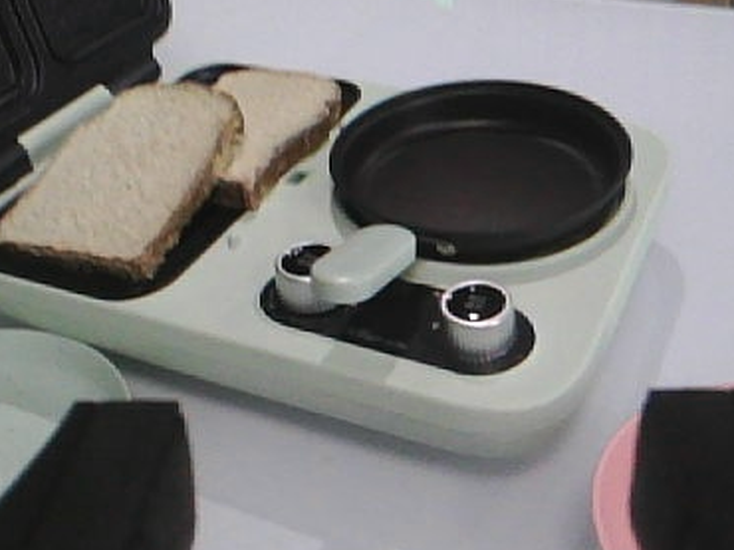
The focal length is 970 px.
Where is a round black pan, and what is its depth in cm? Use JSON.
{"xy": [502, 171], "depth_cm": 55.5}
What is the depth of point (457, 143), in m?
0.583
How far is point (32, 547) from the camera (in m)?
0.085
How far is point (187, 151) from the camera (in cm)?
53.0
